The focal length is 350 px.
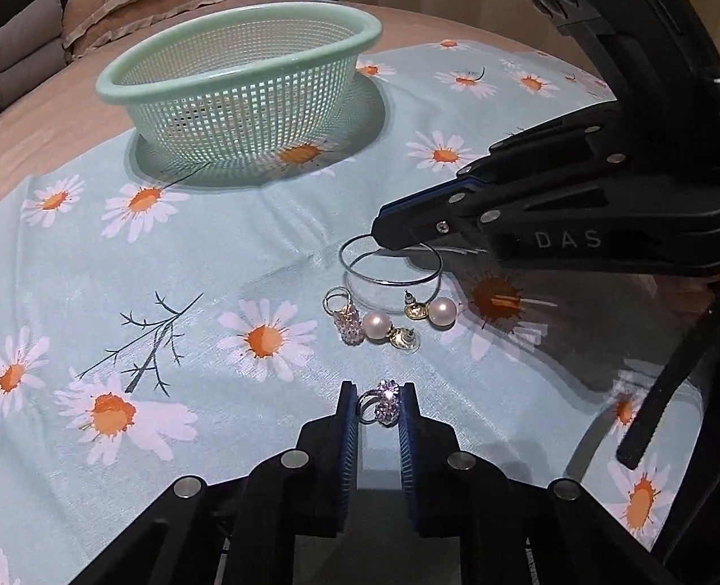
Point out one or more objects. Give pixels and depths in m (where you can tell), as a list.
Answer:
- daisy-print cloth (149,279): 0.151 m
- sparkling crystal earring (385,409): 0.121 m
- thin silver hoop (390,261)

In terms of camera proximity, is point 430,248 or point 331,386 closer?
point 331,386

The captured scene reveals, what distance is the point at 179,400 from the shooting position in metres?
0.12

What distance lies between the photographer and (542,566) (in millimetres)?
49

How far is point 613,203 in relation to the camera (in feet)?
0.23

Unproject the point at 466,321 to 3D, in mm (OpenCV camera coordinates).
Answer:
(45, 12, 142)

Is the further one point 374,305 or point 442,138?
point 442,138

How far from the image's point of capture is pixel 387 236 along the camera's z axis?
0.524ft

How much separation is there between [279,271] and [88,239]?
130 mm

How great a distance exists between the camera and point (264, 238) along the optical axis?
170 millimetres

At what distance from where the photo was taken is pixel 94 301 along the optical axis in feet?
0.46

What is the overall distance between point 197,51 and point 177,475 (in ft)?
1.11

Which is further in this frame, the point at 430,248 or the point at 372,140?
the point at 372,140

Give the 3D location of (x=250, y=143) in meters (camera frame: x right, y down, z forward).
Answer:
(-0.068, -0.092, 0.194)

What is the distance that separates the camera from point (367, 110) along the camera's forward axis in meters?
0.25

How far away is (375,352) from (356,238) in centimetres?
6.3

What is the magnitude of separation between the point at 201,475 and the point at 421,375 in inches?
3.53

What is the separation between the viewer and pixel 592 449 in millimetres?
112
